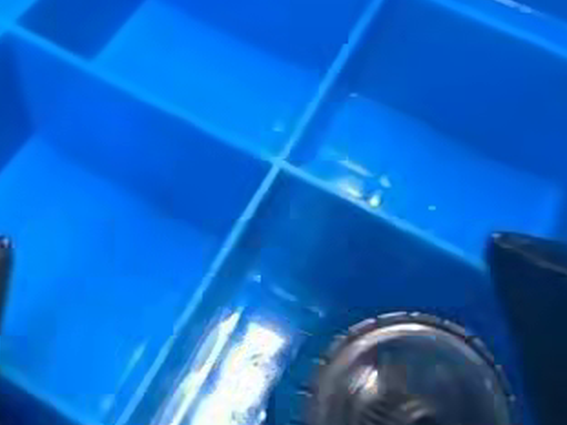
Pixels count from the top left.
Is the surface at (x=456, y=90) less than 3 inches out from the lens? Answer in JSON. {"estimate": false}
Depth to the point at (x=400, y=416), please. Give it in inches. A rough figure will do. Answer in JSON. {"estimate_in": 4}
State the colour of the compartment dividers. The dividers are blue.
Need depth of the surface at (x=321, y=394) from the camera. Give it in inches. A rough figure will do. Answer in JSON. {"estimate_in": 4}
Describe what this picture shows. A close-up view of a blue tray split into compartments, with a shiny round object with a ridged rim in one of them and dark gripper parts at the edges.
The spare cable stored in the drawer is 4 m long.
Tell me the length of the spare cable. The spare cable is 4 m long.
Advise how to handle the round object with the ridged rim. Grip it gently by its sides.
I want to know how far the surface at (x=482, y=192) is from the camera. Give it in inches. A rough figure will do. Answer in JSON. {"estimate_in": 6}
